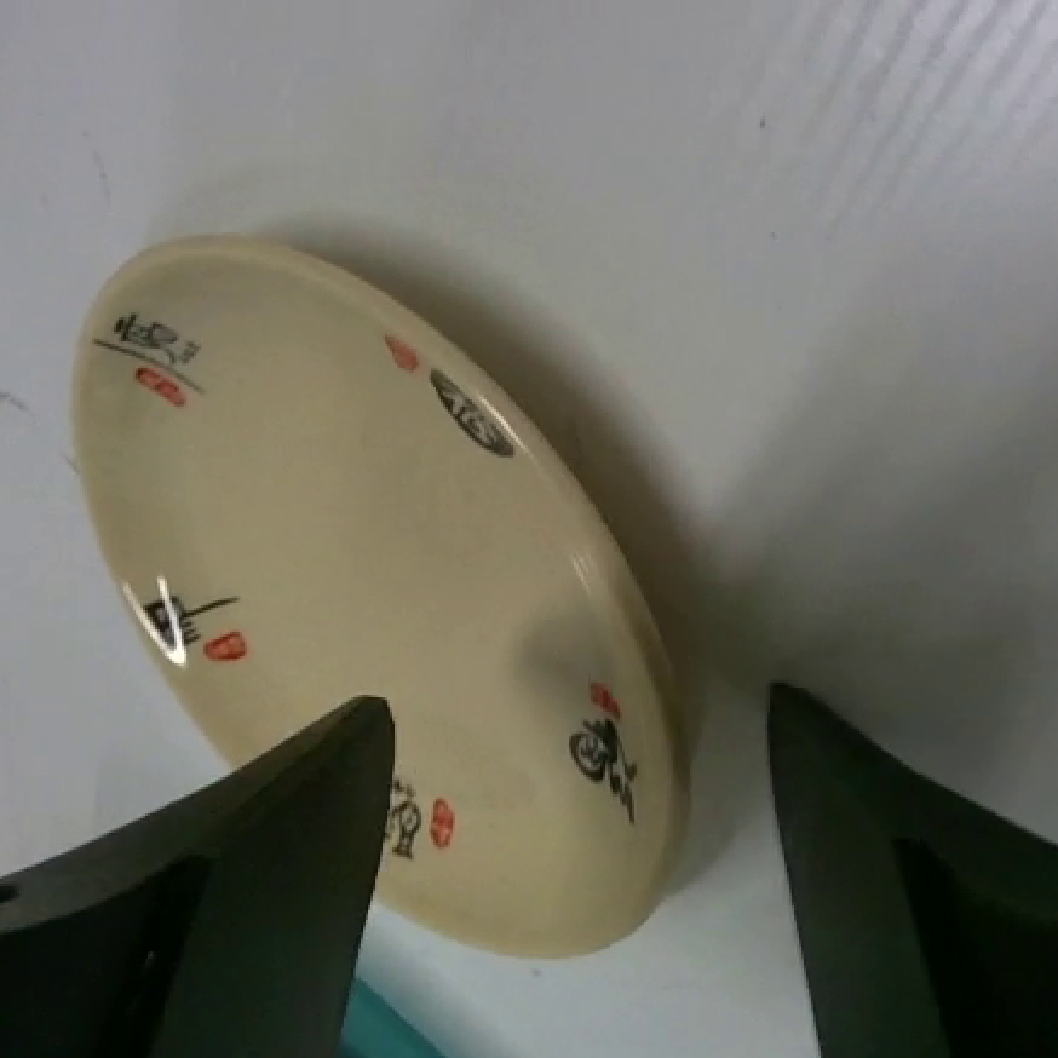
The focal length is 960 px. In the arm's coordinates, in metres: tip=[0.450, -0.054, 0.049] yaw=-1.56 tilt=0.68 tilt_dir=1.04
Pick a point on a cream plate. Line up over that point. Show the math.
Cream plate: pixel (332, 514)
Where the gripper would land: (615, 681)
Gap right in the image: about -0.068 m
Gap up in the image: about 0.012 m
Image right, in the arm's axes = (cos(yaw), sin(yaw)) = (cos(-1.56), sin(-1.56)) = (0.011, -1.000)
Image up, in the arm's axes = (-sin(yaw), cos(yaw)) = (1.000, 0.011)
Move = gap right * image right + gap up * image up = -0.068 * (0.011, -1.000) + 0.012 * (1.000, 0.011) = (0.011, 0.068) m
New position = tip + move = (0.450, -0.054) + (0.011, 0.068) = (0.461, 0.014) m
Length of the move = sqrt(0.011^2 + 0.068^2) = 0.069 m
Already lined up (within 0.02 m)? 0.069 >= 0.02, so no
